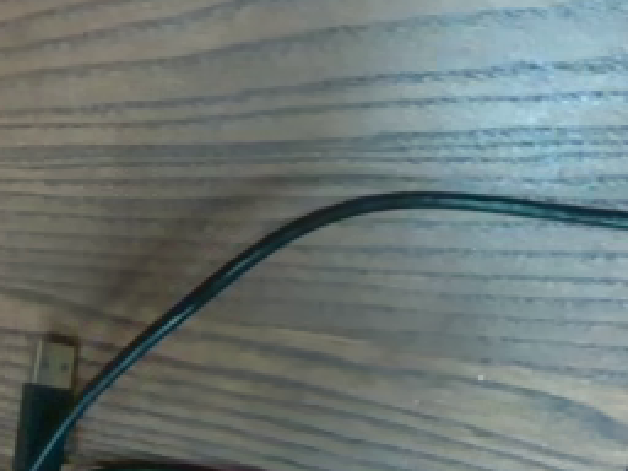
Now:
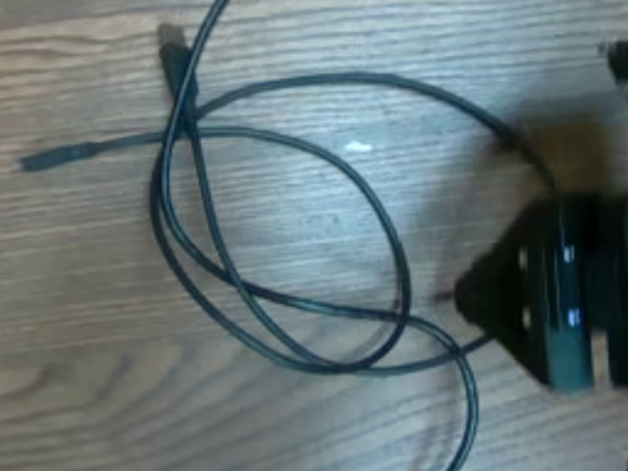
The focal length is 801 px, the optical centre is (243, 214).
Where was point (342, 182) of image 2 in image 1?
out of view
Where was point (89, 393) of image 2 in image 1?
out of view
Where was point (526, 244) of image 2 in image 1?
out of view
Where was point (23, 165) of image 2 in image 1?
out of view
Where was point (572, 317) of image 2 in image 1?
out of view
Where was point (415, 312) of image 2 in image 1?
out of view
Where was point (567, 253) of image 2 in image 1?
out of view
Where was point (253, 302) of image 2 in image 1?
out of view
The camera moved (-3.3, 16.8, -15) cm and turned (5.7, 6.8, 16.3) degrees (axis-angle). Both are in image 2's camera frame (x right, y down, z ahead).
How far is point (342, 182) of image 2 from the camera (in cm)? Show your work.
Same point in image 1: out of view, so can't triangulate
Depth ≈ 38.1 cm
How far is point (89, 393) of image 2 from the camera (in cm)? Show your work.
Same point in image 1: out of view, so can't triangulate
Depth ≈ 38.1 cm
